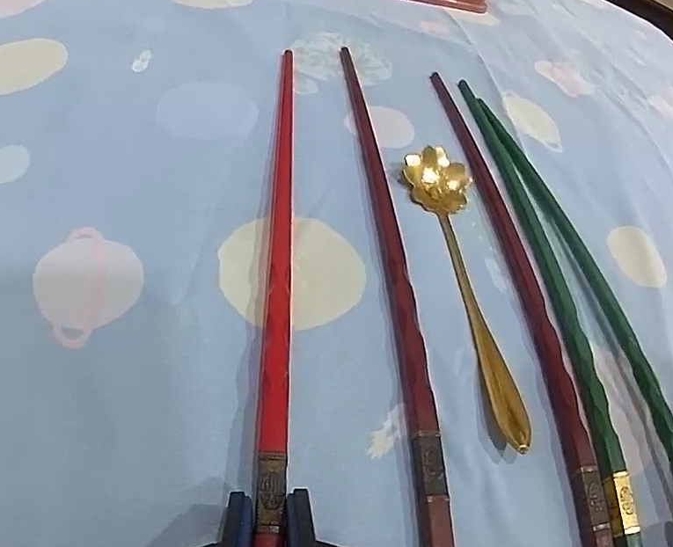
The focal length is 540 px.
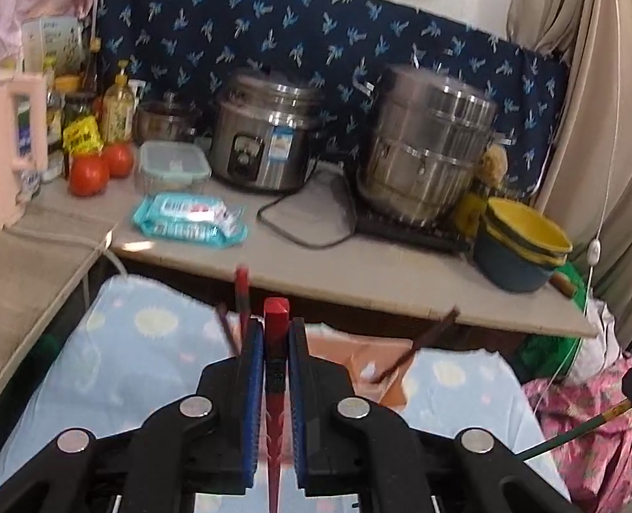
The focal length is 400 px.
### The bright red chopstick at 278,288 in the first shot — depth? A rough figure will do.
16 centimeters

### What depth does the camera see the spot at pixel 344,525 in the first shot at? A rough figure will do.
12 centimeters

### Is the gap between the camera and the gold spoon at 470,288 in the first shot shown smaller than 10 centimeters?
No

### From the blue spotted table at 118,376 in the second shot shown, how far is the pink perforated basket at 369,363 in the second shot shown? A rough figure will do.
29 centimeters

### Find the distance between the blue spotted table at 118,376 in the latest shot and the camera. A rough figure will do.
41 centimeters

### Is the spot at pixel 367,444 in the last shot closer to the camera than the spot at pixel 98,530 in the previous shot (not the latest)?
Yes

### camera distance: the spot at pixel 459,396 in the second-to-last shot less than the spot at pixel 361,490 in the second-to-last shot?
No

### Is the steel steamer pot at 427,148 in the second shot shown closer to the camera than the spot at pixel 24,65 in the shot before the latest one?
No

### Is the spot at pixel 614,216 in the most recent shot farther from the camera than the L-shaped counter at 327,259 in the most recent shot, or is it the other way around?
The spot at pixel 614,216 in the most recent shot

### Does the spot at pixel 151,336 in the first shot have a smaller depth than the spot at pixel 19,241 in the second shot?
Yes

